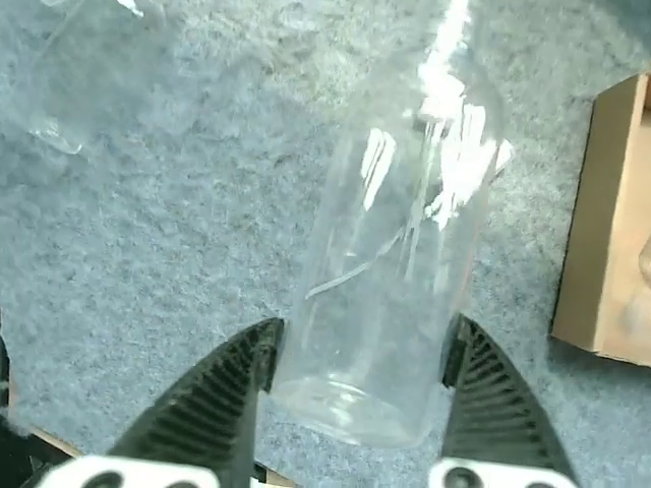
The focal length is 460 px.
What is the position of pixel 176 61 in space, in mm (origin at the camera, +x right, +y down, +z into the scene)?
(-93, -106, 266)

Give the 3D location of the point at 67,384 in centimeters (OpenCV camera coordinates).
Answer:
(-15.5, 8.1, 26.4)

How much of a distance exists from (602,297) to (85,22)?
1.056 feet

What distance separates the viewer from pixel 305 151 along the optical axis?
270mm

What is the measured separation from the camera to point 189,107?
26.6 centimetres

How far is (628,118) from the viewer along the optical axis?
243mm

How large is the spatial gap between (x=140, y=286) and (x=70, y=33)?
0.493 feet

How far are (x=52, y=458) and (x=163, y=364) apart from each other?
81 mm

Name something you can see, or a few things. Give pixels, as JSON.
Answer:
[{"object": "clear bottle", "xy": [392, 263]}]

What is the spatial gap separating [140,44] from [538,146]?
0.241m

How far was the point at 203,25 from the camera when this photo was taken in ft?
0.875

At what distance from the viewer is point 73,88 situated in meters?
0.262

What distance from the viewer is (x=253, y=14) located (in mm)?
268

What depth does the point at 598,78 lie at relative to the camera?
0.280m

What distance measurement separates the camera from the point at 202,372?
0.100 meters
